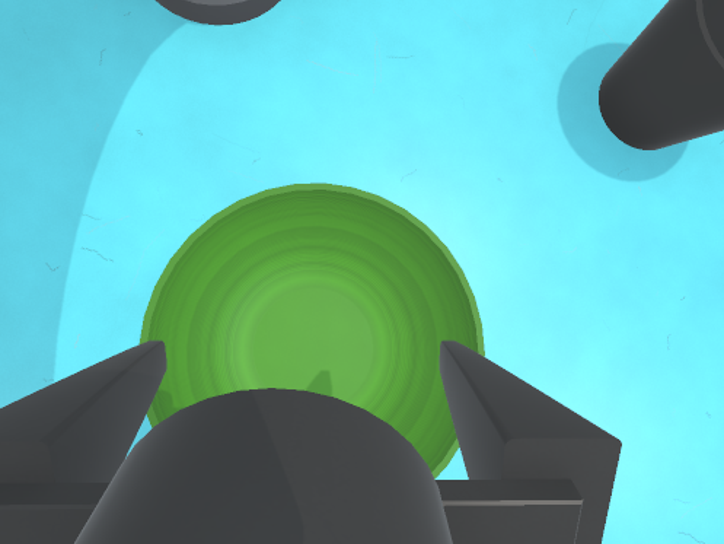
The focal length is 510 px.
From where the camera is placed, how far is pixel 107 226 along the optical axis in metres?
0.25

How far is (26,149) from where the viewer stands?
0.25 metres

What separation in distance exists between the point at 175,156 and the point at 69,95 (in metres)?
0.06

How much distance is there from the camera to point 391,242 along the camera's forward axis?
0.24 metres

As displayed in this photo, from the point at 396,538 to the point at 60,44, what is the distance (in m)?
0.29

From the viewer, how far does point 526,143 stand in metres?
0.29

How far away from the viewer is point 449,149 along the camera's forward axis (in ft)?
0.92

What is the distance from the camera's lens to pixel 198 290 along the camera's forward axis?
230 mm

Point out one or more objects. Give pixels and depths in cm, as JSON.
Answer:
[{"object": "bowl", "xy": [316, 309], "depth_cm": 25.6}]

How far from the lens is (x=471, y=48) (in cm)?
29.1

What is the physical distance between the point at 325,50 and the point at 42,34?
14.4cm

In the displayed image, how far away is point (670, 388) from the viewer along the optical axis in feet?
0.93

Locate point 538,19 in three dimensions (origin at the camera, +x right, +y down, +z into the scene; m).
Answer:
(0.103, -0.148, 0.300)

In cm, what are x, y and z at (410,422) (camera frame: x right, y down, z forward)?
(2.2, 7.1, 24.2)

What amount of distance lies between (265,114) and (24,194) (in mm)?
124
